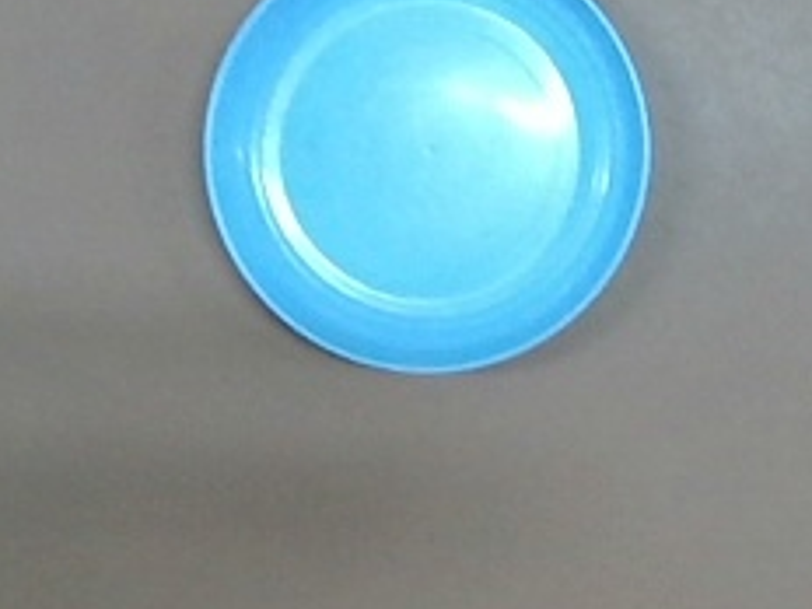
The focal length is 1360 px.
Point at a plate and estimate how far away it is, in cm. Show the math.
Pixel: (428, 117)
Opposite edges: (204, 152), (649, 152)
Apparent size = 649 − 204 = 445 px
Physical size ≈ 19.9 cm
Distance = focal length × physical size / apparent size = 1360 × 19.9 / 445 = 60.8 cm
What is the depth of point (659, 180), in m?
0.627
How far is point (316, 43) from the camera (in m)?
0.616
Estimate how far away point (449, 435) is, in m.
0.626
